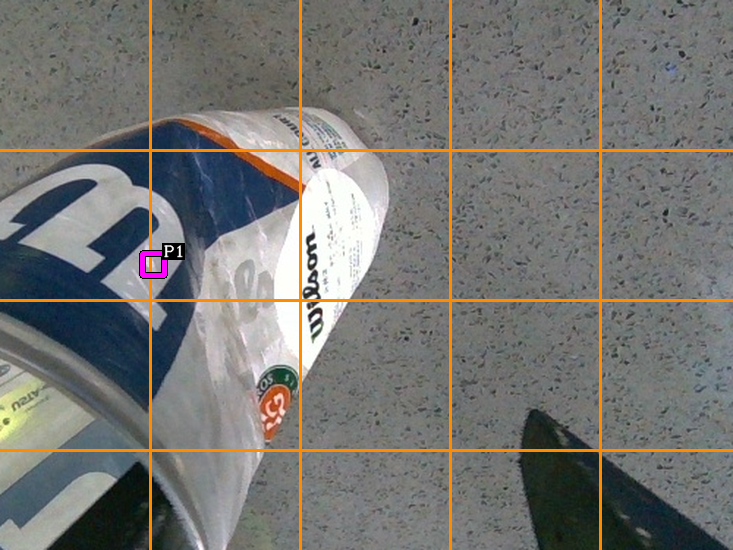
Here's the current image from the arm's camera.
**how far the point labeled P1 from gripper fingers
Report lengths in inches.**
1.8

